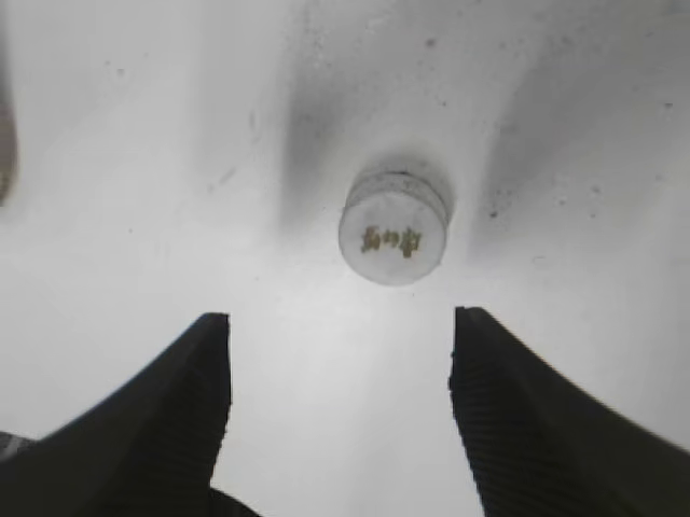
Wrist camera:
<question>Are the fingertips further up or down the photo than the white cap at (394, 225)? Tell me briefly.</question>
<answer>In the photo, the fingertips appear further down.</answer>
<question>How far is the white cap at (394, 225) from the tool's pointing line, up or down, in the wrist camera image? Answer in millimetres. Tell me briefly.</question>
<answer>You need 21 mm up.</answer>
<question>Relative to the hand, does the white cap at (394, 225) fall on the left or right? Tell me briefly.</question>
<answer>For the white cap at (394, 225), it's right.</answer>
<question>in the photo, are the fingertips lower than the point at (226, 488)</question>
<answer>No.</answer>
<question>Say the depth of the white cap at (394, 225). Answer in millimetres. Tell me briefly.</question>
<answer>Approximately 133 mm.</answer>
